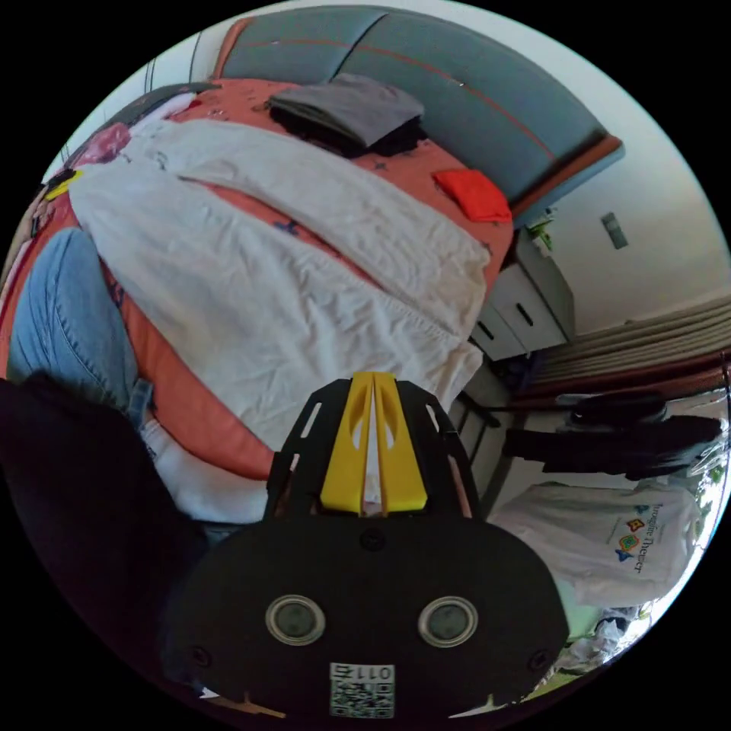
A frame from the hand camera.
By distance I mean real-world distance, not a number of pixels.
* **spatial distance the spot at (464, 397) to the spot at (234, 419):** 106cm
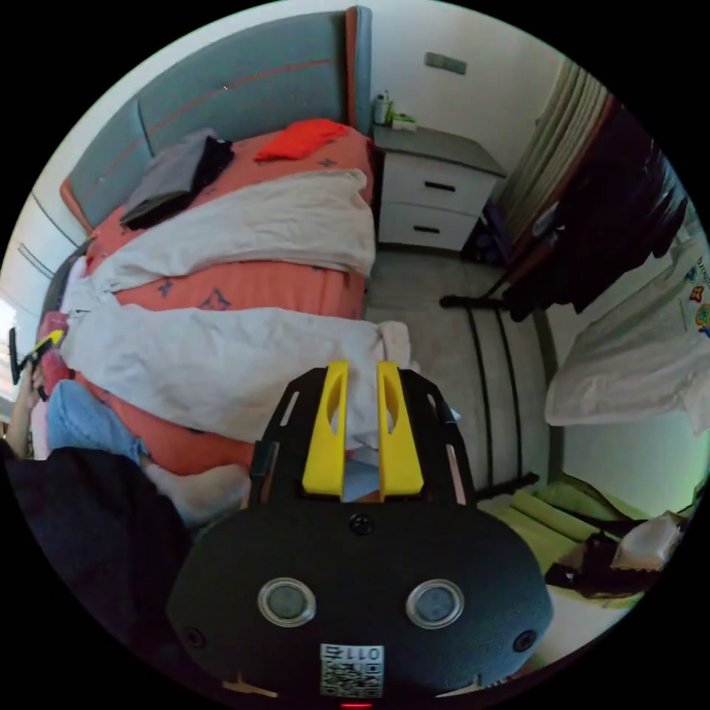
* **spatial distance the spot at (453, 446) to the spot at (196, 222):** 59cm
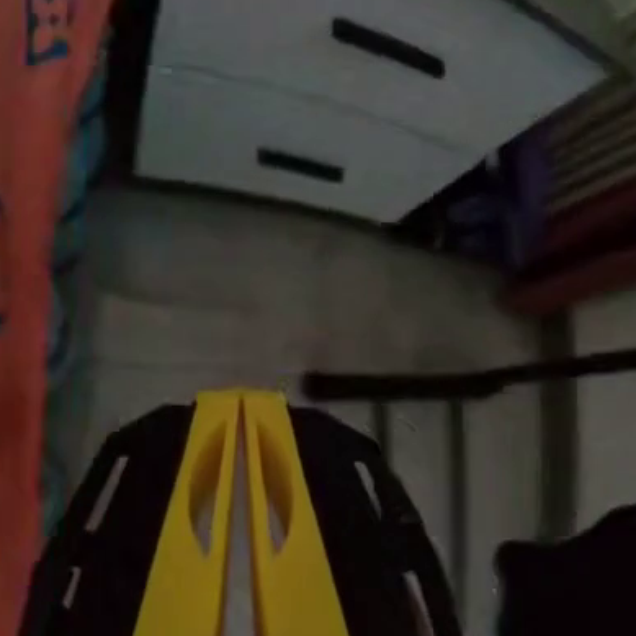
* **spatial distance the spot at (401, 22) to the spot at (417, 38):** 3cm
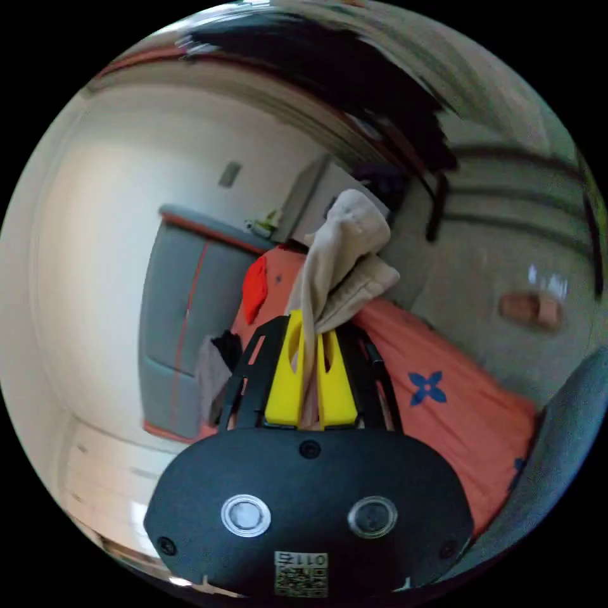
* **spatial distance the spot at (255, 451) to the spot at (170, 433):** 217cm
